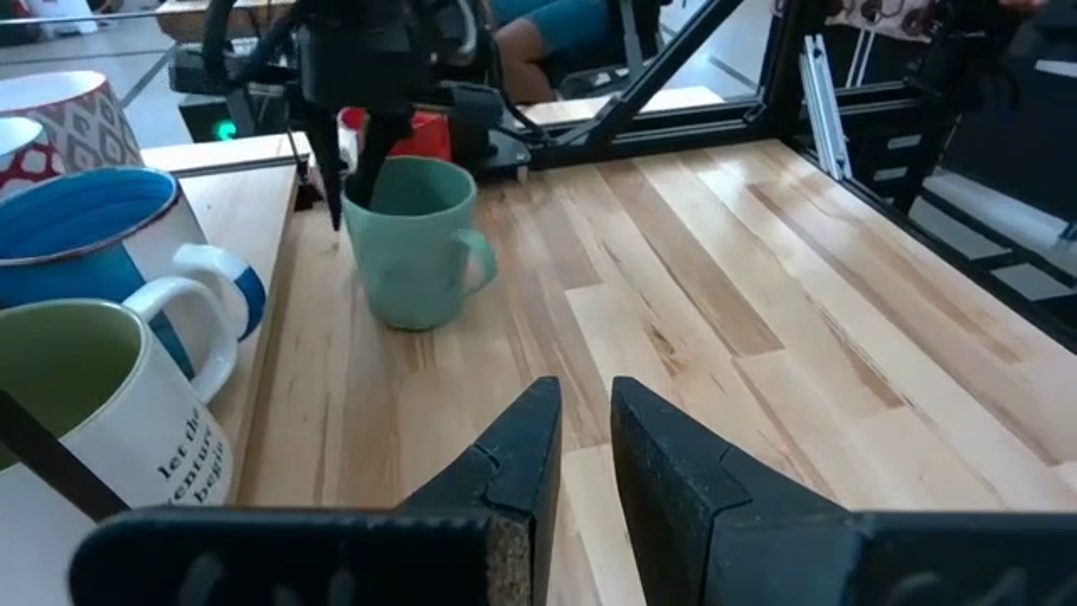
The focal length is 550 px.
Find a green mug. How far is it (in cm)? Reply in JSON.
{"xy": [416, 243], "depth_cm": 34.8}
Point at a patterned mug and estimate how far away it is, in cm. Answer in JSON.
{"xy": [64, 100], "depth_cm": 35.5}
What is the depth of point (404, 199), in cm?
40.4
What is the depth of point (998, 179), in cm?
210.0
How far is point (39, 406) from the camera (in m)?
0.23
